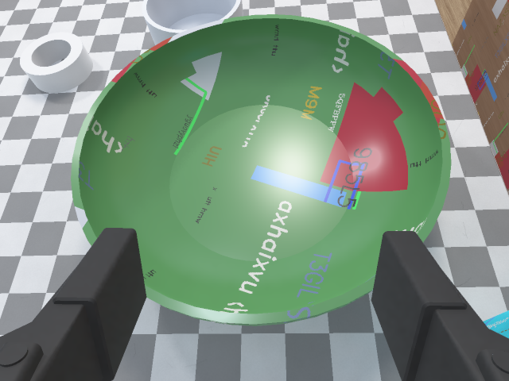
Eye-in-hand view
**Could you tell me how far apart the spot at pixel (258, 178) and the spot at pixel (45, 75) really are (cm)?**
18.8cm

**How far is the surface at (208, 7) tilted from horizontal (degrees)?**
87°

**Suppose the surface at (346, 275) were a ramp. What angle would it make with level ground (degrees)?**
44°

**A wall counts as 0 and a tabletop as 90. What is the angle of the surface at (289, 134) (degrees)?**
90°

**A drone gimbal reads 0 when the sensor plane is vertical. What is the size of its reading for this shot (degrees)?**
60°

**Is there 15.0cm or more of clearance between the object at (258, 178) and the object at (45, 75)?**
Nope

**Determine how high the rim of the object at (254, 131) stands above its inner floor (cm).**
4.3cm

